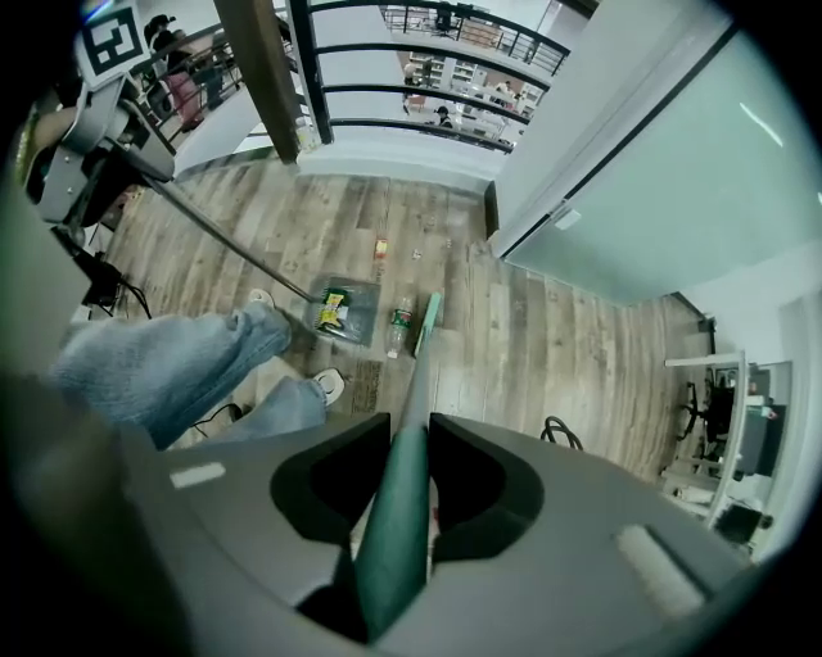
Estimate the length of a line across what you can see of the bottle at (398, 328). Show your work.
Real size ≈ 27.1 cm
Opposite edges: (393, 357), (406, 293)
Size in the image = √((406 - 393)² + (357 - 293)²) = 65 px
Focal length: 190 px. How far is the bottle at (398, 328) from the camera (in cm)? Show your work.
Depth = focal length · real size / size in the image = 190 · 27.1 / 65 = 79.2 cm
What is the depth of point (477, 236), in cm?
90.0
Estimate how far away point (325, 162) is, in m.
0.811
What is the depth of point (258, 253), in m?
0.774
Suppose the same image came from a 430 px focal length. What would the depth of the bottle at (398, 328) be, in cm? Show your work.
Depth = focal length · real size / size in the image = 430 · 27.1 / 65 = 179.3 cm
